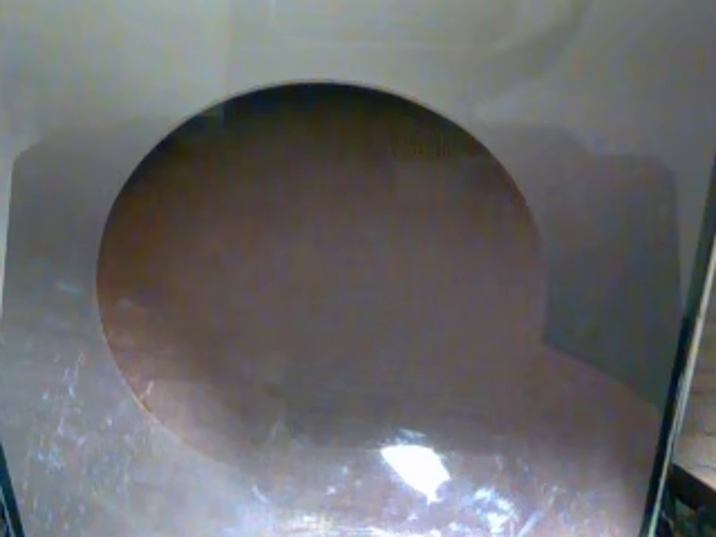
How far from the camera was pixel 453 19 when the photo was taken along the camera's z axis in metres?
0.067

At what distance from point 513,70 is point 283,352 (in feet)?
0.125

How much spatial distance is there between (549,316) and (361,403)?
0.023m

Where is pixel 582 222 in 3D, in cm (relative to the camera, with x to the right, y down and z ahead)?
(2.3, -0.5, 7.6)

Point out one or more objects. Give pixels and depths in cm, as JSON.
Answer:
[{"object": "phone", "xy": [334, 296], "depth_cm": 7.9}]

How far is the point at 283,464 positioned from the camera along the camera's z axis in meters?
0.087

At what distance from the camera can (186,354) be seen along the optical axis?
8.0cm

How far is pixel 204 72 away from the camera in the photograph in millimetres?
68

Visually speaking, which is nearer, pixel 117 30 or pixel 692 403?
pixel 117 30

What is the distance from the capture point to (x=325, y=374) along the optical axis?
8.3cm

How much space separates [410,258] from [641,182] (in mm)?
25

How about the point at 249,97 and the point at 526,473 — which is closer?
the point at 249,97

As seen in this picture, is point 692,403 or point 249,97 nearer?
point 249,97

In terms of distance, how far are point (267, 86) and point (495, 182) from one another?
0.97 inches

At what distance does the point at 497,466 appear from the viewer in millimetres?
88

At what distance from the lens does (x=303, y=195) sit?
0.074 m

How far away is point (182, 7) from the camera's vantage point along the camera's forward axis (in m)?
0.065

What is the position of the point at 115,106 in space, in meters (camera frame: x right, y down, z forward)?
(-0.023, -0.016, 0.069)
